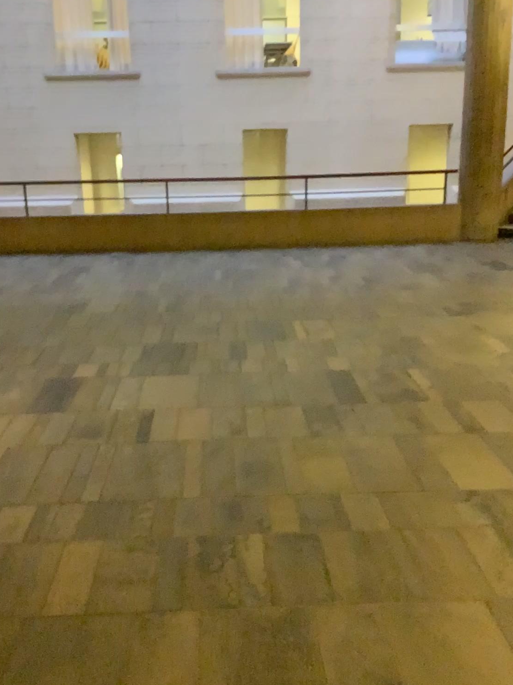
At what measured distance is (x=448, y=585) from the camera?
8.39 ft

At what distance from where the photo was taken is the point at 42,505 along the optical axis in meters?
3.11

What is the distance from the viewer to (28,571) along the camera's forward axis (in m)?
2.64

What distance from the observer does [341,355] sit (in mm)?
4870

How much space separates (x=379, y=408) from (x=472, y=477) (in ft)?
2.83

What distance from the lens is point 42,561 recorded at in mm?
2700

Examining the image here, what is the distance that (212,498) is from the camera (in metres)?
3.16

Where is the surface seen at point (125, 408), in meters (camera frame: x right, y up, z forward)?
(-0.73, -0.36, 4.12)

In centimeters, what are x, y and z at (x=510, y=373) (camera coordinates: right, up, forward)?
(154, -19, 454)

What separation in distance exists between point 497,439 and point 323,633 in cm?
174

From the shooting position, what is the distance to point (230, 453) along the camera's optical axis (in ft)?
11.8

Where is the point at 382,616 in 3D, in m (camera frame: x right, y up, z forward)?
(0.40, -0.87, 2.40)

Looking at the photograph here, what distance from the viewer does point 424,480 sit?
3.29 m

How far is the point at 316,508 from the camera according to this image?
10.1 feet

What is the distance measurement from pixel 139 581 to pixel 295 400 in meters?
1.81
